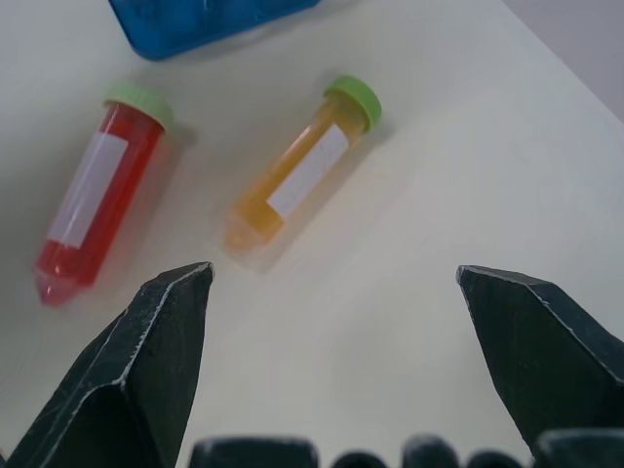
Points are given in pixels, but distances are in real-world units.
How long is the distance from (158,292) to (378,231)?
16.9 centimetres

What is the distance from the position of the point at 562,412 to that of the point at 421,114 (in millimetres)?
211

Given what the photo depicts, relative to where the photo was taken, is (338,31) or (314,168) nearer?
(314,168)

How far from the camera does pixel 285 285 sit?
0.21 meters

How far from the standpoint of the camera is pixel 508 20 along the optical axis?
0.905ft

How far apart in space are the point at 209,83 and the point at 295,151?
0.256 ft

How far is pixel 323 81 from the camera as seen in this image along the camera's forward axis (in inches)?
9.44

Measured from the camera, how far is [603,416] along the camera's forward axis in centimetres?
5.8

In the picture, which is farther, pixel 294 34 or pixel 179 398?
pixel 294 34

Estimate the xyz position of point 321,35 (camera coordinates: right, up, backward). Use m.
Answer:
(0.007, 0.127, -0.247)

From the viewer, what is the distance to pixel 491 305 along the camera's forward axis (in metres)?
0.09

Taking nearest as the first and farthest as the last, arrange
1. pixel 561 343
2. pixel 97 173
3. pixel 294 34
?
pixel 561 343 < pixel 97 173 < pixel 294 34

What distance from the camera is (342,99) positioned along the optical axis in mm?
206

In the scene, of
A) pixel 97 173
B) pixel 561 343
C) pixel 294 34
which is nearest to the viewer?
pixel 561 343

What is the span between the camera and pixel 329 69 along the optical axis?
0.24 m

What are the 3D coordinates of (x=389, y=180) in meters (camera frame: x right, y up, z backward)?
(0.048, 0.032, -0.233)

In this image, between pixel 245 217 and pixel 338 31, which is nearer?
pixel 245 217

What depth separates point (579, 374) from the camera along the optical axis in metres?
0.06

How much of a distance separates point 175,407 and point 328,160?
0.502ft

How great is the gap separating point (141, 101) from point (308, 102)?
0.316 ft

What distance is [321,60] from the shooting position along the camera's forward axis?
0.797 ft

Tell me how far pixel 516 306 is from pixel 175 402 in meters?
0.07

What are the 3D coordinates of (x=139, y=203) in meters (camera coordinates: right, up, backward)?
(-0.092, 0.016, -0.207)
